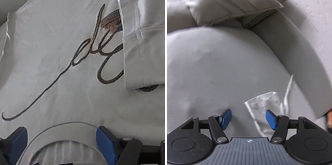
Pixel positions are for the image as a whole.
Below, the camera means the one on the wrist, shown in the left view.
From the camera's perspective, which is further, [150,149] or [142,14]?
[142,14]

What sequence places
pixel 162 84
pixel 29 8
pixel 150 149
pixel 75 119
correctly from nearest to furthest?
1. pixel 150 149
2. pixel 162 84
3. pixel 75 119
4. pixel 29 8

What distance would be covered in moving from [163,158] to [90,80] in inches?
6.00

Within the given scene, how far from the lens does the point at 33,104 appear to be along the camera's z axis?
265mm

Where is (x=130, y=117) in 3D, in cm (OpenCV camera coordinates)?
(4.4, 3.1, 16.5)

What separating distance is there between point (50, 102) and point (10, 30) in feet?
1.225

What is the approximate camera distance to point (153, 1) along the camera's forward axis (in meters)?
0.218

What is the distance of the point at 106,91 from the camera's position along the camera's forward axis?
0.196 metres

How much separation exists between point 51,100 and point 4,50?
12.07 inches

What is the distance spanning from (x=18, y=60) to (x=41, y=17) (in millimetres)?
125

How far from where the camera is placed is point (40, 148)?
0.678 ft

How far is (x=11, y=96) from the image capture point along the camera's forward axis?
0.319 metres

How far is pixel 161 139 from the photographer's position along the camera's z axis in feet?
0.449

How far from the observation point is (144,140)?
14.5cm

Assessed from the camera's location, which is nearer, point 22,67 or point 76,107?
point 76,107

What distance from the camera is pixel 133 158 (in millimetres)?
76

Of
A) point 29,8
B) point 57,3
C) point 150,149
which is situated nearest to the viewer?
point 150,149

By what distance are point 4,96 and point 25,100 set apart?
78 millimetres

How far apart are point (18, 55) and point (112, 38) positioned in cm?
24.7

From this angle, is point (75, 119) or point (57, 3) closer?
point (75, 119)

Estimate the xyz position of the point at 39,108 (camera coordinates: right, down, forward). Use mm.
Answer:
(-58, 36, 250)

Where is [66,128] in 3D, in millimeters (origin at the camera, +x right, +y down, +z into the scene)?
(-17, 51, 201)

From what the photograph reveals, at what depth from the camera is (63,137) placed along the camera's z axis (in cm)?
19.6
